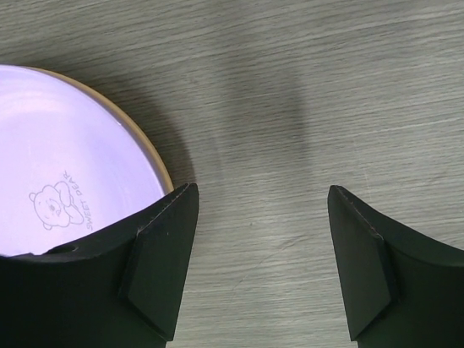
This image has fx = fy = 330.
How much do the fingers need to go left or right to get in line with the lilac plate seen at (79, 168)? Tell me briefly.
0.124 m left, roughly.
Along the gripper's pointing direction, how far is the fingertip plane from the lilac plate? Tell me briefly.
About 0.050 m, forward only.
